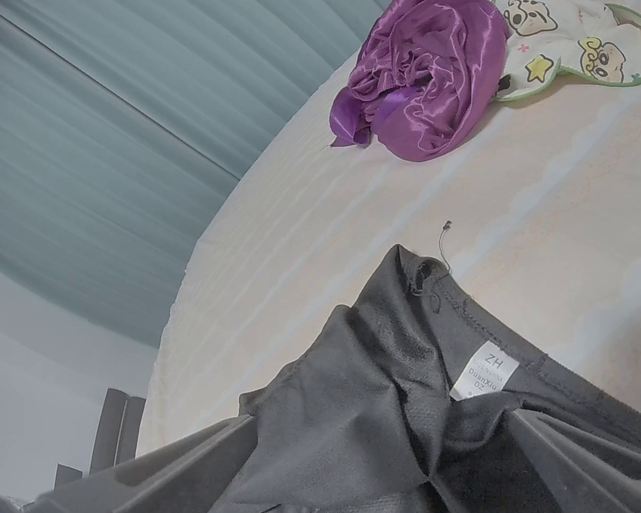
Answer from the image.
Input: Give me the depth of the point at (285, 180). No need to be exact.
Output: 57 cm.
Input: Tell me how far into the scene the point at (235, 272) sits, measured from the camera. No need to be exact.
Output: 50 cm.
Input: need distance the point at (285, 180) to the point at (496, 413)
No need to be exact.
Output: 55 cm.
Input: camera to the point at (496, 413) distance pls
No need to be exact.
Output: 8 cm.
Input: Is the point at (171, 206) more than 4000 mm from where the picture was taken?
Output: No.
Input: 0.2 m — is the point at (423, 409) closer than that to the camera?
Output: Yes.
